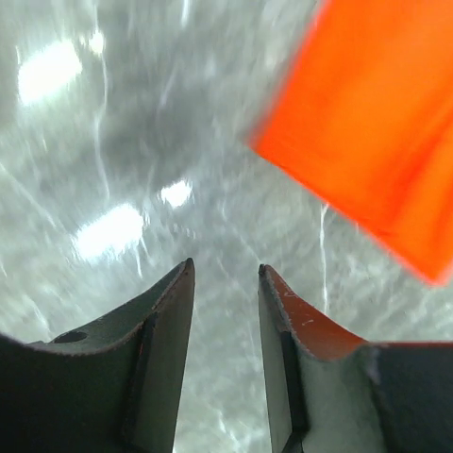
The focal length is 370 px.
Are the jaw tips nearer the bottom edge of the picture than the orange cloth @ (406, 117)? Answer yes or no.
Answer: yes
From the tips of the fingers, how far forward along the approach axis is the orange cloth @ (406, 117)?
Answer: 14.1 cm
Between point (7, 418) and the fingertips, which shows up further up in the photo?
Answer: the fingertips
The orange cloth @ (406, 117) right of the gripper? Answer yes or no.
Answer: yes
